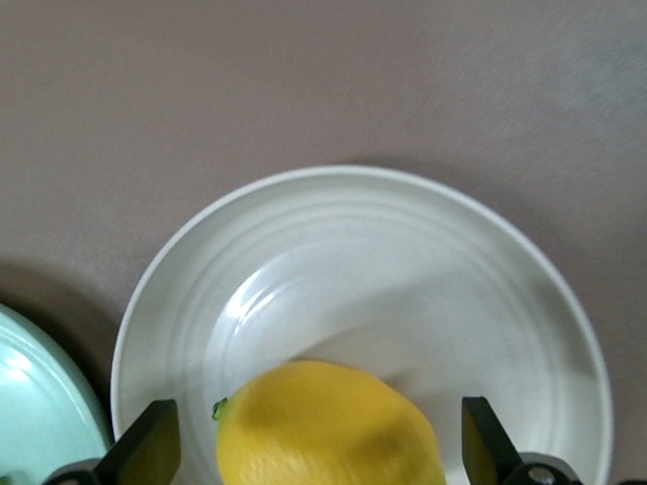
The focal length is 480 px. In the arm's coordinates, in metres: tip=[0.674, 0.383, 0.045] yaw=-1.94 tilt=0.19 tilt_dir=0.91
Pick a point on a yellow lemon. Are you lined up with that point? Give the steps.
Yellow lemon: at (326, 447)
Going straight down, the gripper lands at: (328, 393)
Offset right in the image: about 0.003 m
Offset up in the image: about -0.011 m
Image right, in the arm's axes = (cos(yaw), sin(yaw)) = (cos(-1.94), sin(-1.94)) = (-0.361, -0.933)
Image up, in the arm's axes = (-sin(yaw), cos(yaw)) = (0.933, -0.361)
Move = offset right * image right + offset up * image up = 0.003 * (-0.361, -0.933) + (-0.011) * (0.933, -0.361) = (-0.011, 0.001) m
Target = tip + move = (0.674, 0.383) + (-0.011, 0.001) = (0.663, 0.384) m
Length of the move = sqrt((-0.011)^2 + 0.001^2) = 0.011 m
Lined up (within 0.02 m)? 0.011 < 0.02, so yes
